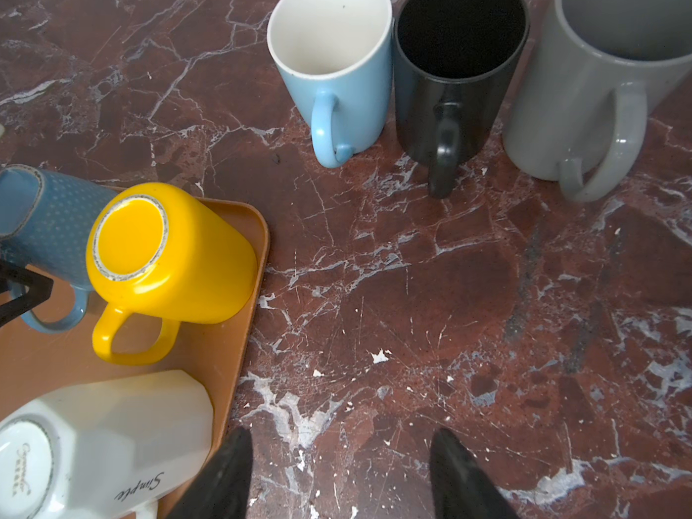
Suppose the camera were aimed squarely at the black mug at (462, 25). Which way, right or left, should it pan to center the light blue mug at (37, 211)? left
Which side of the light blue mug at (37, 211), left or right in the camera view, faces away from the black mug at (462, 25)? left
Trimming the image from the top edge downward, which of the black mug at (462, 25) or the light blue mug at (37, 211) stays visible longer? the light blue mug
